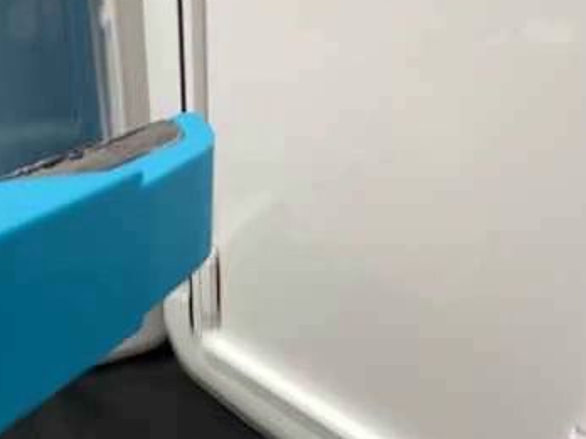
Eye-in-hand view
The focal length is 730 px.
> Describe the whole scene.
A large, pale, glossy panel with a raised rim fills the right side of the view. A bright blue gripper finger comes in from the left and meets the panel's edge. Behind it is a bluish panel at the upper left, and the area at the bottom is dark.
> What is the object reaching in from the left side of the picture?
A blue gripper finger
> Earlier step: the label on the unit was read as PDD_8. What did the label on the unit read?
PDD_8
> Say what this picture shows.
A blue gripper finger with a grey pad is next to the edge of a smooth, whitish panel.
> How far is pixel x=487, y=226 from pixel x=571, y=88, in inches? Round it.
~2 in.
